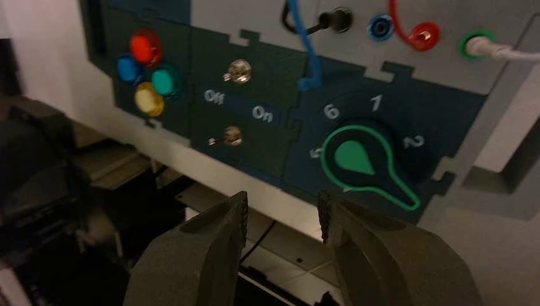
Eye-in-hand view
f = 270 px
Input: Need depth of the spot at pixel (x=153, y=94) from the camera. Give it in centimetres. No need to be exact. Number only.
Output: 25
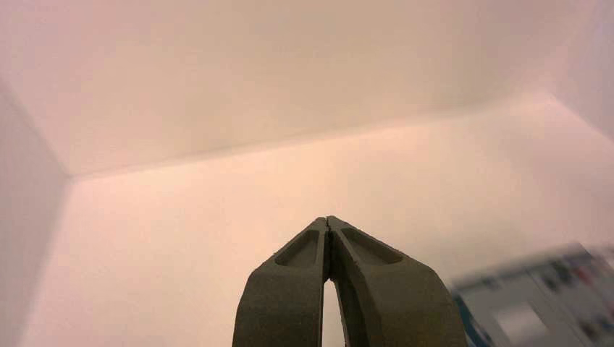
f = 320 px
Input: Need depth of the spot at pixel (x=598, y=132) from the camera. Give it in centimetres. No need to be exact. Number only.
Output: 70
